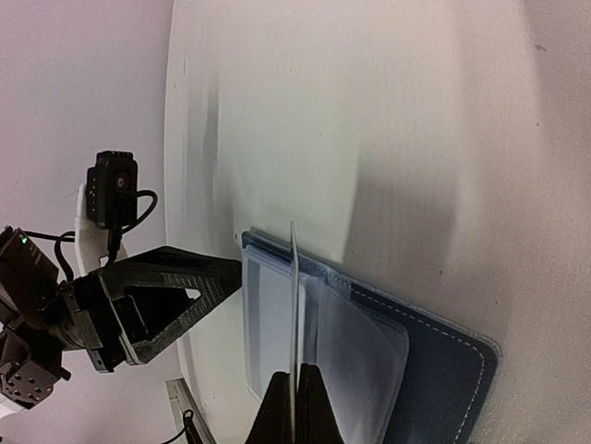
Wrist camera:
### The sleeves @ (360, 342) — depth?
4.2 inches from the camera.

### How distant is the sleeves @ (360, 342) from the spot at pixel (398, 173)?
Just about 2.4 inches.

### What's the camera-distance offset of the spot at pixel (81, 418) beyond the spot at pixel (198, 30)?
The gap is 7.1 inches.

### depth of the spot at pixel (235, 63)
I'd estimate 8.0 inches.

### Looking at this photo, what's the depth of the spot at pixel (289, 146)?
It's about 5.8 inches away.

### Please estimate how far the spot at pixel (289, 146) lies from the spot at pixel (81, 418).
The distance is about 27.7 inches.

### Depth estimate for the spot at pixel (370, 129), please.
Roughly 4.0 inches from the viewpoint.

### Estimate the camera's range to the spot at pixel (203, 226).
Depth: 11.4 inches.

